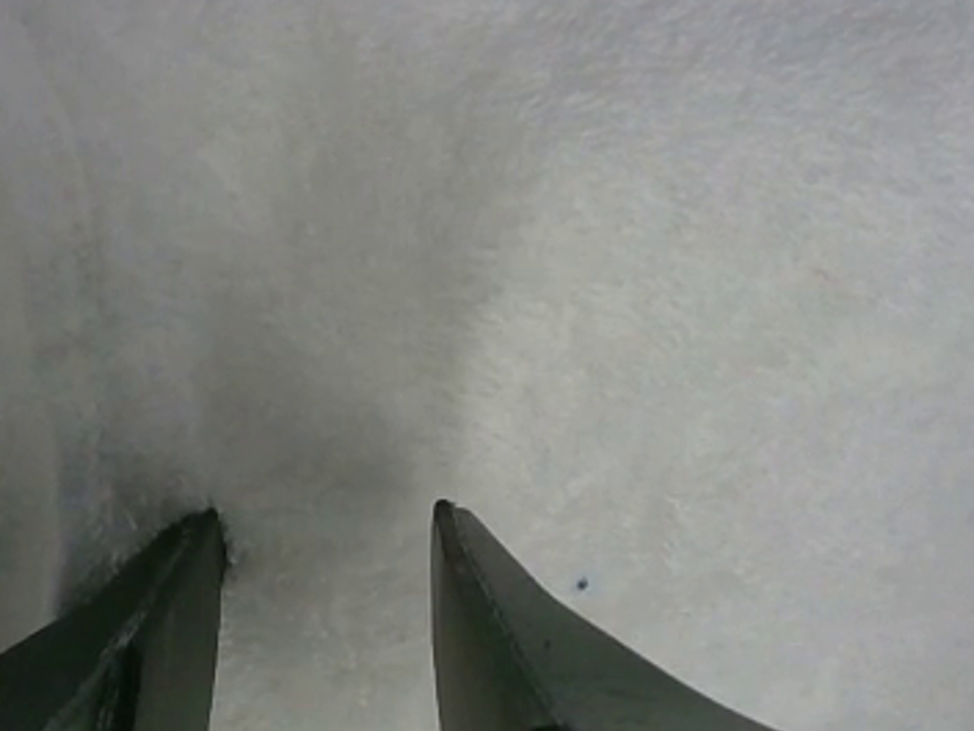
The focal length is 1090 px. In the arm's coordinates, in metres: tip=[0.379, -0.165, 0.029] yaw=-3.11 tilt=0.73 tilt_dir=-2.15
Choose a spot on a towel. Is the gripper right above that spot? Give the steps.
Towel: at (740, 249)
Spot straight below the gripper: (302, 526)
Error right in the image: about 0.076 m
Error up in the image: about 0.034 m
Image right, in the arm's axes = (cos(yaw), sin(yaw)) = (cos(-3.11), sin(-3.11)) = (-1.000, -0.032)
Image up, in the arm's axes = (-sin(yaw), cos(yaw)) = (0.032, -1.000)
Move = error right * image right + error up * image up = 0.076 * (-1.000, -0.032) + 0.034 * (0.032, -1.000) = (-0.075, -0.036) m
Goal = tip + move = (0.379, -0.165) + (-0.075, -0.036) = (0.304, -0.201) m
Distance to move = sqrt((-0.075)^2 + (-0.036)^2) = 0.083 m
Lined up (within 0.02 m)? 0.083 >= 0.02, so no
